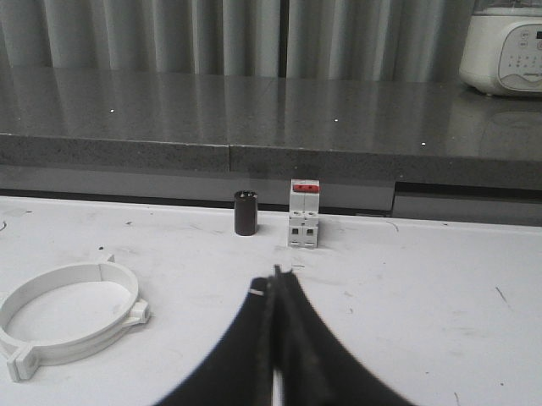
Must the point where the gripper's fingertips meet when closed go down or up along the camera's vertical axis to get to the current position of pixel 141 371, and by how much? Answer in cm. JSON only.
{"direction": "down", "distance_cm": 11.0}

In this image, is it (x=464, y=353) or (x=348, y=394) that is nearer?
(x=348, y=394)

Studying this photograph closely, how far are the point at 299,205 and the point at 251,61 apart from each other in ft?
2.566

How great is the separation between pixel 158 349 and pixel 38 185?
397mm

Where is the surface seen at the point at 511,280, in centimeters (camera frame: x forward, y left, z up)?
(45.5, -26.2, -9.4)

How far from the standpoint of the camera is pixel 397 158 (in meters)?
0.543

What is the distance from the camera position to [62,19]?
1155 millimetres

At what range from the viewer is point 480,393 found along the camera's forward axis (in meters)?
0.319

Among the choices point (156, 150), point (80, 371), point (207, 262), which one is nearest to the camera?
point (80, 371)

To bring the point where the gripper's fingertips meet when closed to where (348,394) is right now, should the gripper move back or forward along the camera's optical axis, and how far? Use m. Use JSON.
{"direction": "back", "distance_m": 0.054}

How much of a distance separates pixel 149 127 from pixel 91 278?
0.905ft

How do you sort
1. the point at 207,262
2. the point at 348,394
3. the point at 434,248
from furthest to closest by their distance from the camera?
the point at 434,248
the point at 207,262
the point at 348,394

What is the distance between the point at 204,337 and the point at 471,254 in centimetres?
33.2

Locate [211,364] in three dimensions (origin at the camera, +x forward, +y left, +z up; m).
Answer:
(0.073, 0.010, -0.030)

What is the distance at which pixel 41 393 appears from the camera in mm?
313

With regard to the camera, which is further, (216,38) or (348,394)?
(216,38)

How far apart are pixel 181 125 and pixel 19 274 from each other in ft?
1.002

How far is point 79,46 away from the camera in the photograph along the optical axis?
1.203 metres

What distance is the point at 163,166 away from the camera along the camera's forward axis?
0.582 meters

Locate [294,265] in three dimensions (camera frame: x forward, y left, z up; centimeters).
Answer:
(47.3, -2.9, -8.2)

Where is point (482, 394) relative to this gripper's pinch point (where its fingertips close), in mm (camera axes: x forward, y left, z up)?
(202, -159, -121)

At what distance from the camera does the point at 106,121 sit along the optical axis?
2.165 feet

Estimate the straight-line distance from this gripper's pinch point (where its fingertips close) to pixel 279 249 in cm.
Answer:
38.8

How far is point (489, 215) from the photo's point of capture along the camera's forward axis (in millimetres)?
577

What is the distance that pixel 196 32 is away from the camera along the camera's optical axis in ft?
3.680

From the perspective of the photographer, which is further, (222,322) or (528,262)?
(528,262)

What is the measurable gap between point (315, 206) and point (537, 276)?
0.832 ft
